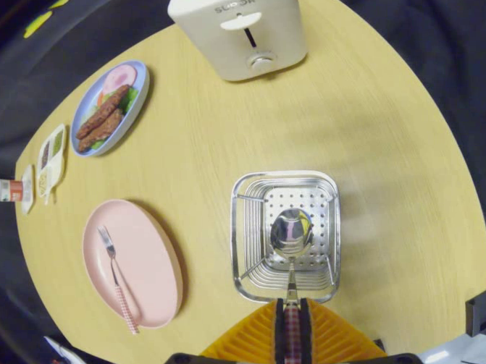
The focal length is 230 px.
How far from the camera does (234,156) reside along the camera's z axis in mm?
286

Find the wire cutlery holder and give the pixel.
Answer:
(245, 240)

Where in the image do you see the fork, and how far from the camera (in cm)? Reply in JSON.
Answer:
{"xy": [114, 276], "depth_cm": 31.0}

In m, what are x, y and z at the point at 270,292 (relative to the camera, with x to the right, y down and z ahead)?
(0.025, 0.144, 0.238)

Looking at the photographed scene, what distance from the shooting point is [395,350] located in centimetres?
16.7

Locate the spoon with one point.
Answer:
(292, 234)

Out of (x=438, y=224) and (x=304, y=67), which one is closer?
(x=438, y=224)

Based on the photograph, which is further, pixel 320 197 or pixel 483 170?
pixel 483 170

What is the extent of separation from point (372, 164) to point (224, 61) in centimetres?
22.9

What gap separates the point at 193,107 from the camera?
324 mm

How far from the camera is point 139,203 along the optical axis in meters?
0.321

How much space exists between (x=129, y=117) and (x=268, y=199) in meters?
0.268

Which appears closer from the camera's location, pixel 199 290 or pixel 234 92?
pixel 199 290

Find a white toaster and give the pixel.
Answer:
[240,19]

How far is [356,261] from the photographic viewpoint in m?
0.216

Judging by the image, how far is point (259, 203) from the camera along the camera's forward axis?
25.9 centimetres

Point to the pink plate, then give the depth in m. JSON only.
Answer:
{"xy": [150, 255], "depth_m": 0.294}

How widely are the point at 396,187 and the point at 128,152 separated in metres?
0.390

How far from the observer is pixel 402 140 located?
226 millimetres

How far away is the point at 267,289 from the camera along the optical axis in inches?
9.40

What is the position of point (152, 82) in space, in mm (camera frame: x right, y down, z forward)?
(-180, -211, 371)

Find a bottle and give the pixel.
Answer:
[2, 189]

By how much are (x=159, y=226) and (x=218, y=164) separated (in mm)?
117
